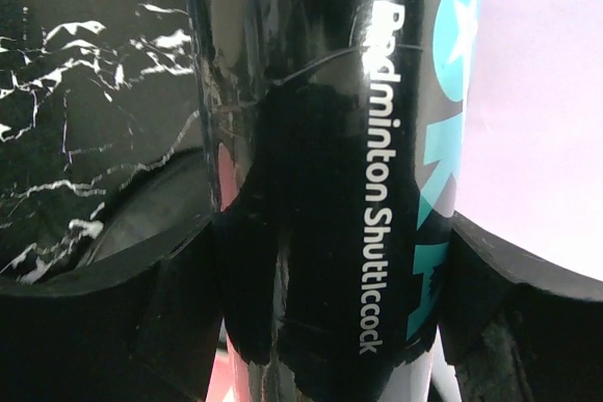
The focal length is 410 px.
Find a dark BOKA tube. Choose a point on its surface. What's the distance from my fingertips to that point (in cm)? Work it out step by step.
Where the fingertips would meet: pixel (329, 208), depth: about 14.9 cm
Dark BOKA tube: pixel (334, 11), depth: about 6.8 cm
Forward = object depth - fingertip depth = 6.8 - 14.9 = -8.1 cm
Right of the fingertips: about 0.2 cm
Down from the fingertips: about -4.4 cm
Distance = sqrt(forward^2 + right^2 + down^2) = sqrt((-8.1)^2 + 0.2^2 + (-4.4)^2) = 9.2 cm
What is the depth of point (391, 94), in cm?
7.5
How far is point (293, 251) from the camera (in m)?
0.084
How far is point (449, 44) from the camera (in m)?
0.078
